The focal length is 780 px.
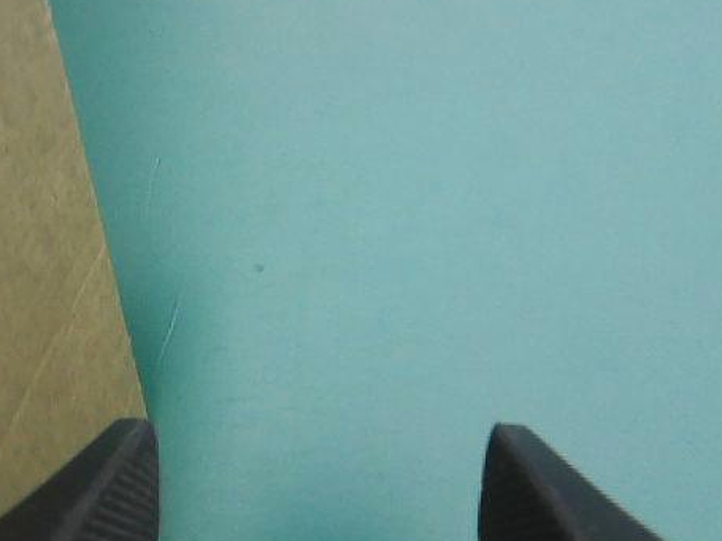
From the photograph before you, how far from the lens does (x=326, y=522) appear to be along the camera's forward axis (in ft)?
0.946

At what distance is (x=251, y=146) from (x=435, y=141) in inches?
3.19

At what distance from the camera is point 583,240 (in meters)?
0.336

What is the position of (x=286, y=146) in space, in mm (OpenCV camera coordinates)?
(-33, -54, 343)

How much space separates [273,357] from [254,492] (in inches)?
2.04

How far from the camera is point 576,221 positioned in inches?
13.34

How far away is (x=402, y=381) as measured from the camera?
0.310m

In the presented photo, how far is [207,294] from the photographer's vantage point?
12.44 inches

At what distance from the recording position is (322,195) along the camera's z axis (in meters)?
0.335

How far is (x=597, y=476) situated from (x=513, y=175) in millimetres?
128

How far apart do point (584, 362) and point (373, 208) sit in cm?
10.6

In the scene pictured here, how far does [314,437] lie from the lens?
299mm

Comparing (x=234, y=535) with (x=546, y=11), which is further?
(x=546, y=11)

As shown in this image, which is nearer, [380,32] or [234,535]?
[234,535]

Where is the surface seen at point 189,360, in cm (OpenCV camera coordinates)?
(-6.7, 3.6, 30.5)

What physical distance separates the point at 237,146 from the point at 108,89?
0.065m

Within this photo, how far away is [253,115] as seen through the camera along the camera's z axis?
34.7 cm

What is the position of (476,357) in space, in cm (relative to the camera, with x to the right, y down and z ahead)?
(4.6, 3.5, 31.6)

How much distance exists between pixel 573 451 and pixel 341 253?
4.68 inches

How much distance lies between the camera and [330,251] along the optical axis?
1.072ft

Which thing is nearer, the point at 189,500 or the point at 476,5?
the point at 189,500
